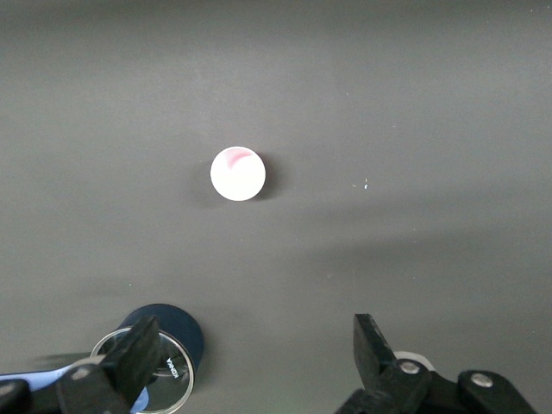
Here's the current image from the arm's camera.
(1) With depth held fixed, what translation aligns the gripper with the cup, in cm?
Solution: 5.6 to the left, 8.8 up
(2) find the forward offset of the cup from the fingertips along the approach axis
Measure in cm. Digits only.
Solution: 37.8
